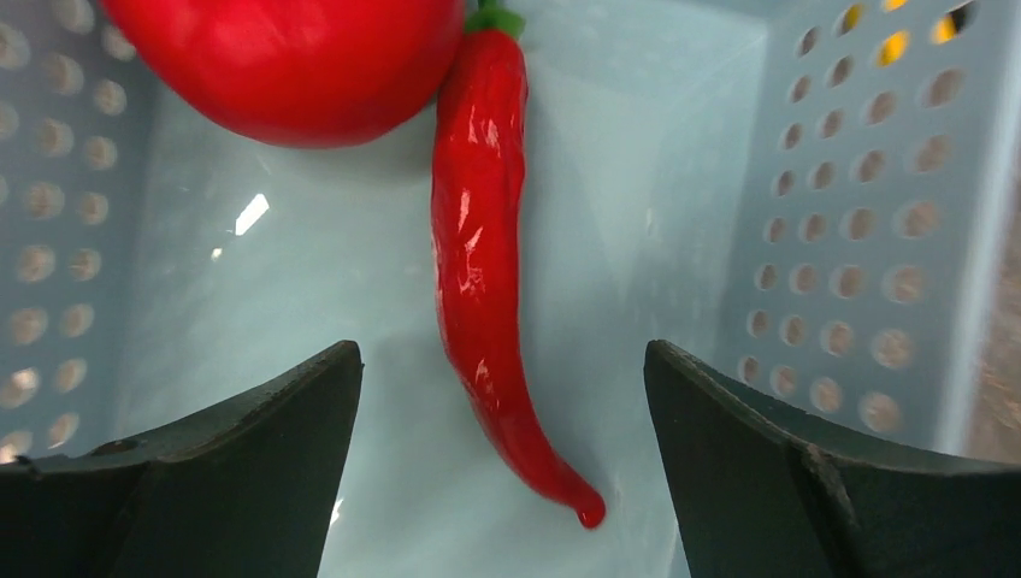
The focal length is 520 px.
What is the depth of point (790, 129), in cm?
16.3
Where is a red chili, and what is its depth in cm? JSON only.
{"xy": [483, 93], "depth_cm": 14.1}
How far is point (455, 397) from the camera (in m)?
0.17
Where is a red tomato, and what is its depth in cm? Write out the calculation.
Position in the image: (306, 72)
Edge pixels: (157, 74), (446, 74)
Apparent size = 446 - 157 = 289 px
Physical size ≈ 6.3 cm
Distance from the camera = focal length · physical size / apparent size = 520 · 6.3 / 289 = 11.3 cm
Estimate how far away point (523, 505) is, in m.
0.18
